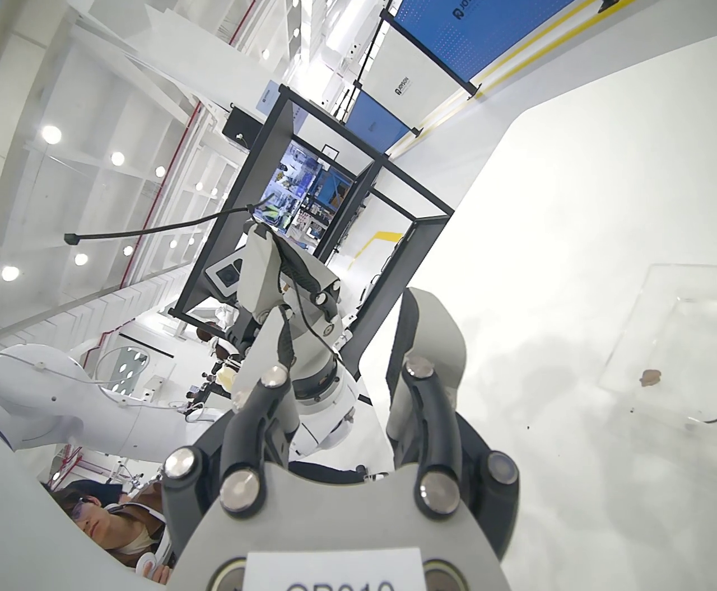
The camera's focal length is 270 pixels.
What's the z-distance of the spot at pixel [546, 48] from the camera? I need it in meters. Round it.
approximately 1.87 m

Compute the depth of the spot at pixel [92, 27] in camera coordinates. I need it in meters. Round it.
approximately 2.05 m

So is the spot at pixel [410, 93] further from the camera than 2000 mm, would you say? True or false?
true

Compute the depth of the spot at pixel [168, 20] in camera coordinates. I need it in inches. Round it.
approximately 95 in

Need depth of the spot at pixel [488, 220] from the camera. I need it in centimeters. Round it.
approximately 43 cm

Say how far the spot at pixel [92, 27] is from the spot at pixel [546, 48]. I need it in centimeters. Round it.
approximately 389 cm

